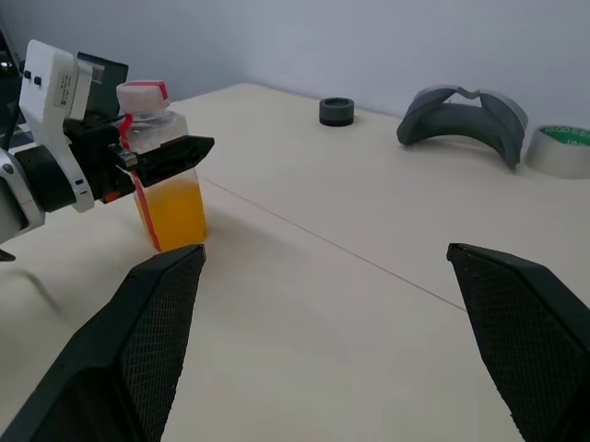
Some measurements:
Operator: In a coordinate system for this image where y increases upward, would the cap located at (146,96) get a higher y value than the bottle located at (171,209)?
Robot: yes
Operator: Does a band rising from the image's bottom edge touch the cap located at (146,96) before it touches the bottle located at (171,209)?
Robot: no
